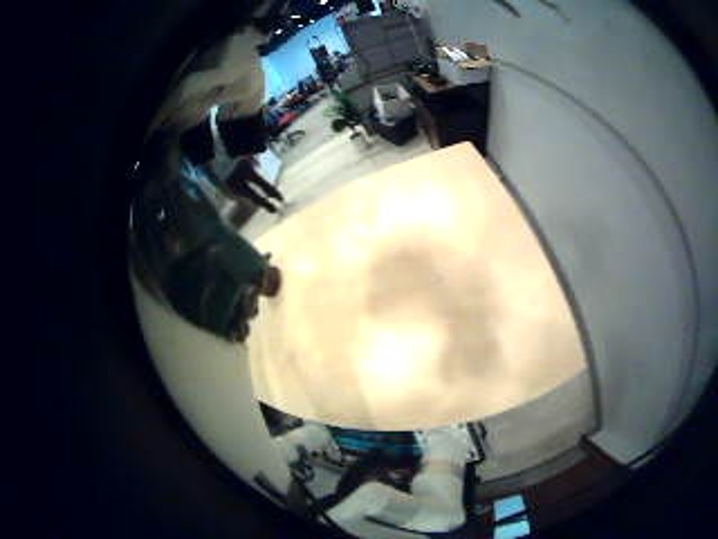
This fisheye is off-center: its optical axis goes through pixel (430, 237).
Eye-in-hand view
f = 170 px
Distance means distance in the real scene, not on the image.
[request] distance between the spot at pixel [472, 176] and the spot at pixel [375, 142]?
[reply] approx 1.878 m
